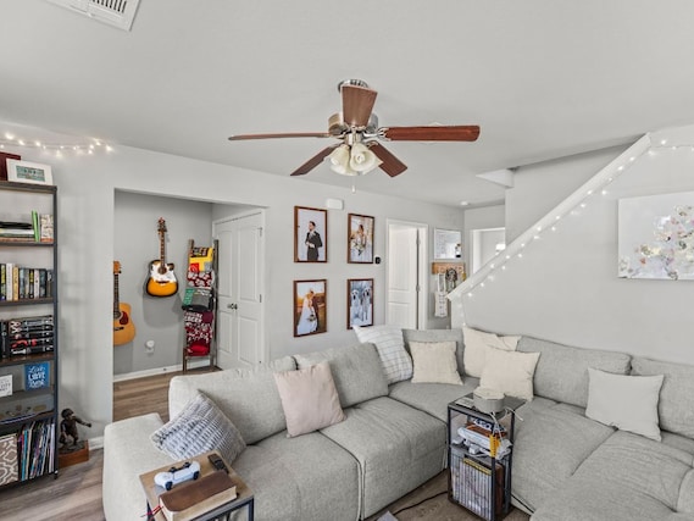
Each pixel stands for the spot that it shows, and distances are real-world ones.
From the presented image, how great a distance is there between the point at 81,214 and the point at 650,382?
165 inches

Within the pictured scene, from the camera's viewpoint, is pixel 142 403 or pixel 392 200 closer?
pixel 142 403

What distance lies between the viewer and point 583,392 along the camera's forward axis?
249 centimetres

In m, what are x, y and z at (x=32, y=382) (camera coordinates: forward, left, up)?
(2.42, 2.15, -0.83)

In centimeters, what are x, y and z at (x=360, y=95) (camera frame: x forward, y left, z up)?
(144, -5, 67)

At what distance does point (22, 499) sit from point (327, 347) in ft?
9.09

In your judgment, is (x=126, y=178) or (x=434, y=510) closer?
(x=434, y=510)

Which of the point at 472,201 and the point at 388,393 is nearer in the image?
the point at 388,393

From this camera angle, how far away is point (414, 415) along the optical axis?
238 cm

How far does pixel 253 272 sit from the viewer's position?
161 inches

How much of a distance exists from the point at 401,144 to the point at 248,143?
4.02 ft

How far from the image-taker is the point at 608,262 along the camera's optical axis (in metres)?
2.83

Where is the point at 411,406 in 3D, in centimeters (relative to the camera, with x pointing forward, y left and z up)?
(256, -47, -106)

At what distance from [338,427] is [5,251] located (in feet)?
8.56

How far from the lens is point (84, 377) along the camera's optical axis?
2790mm

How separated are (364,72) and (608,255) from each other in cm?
246

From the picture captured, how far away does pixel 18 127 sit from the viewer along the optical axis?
252 cm

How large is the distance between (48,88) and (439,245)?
4.94m

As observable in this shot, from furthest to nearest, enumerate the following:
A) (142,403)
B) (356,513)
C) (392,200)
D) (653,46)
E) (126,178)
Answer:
(392,200)
(142,403)
(126,178)
(356,513)
(653,46)

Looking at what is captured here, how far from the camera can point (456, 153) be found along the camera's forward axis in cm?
304

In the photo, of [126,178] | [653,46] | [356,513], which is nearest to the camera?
[653,46]

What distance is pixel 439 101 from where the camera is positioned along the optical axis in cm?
206

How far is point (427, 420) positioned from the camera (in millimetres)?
2327
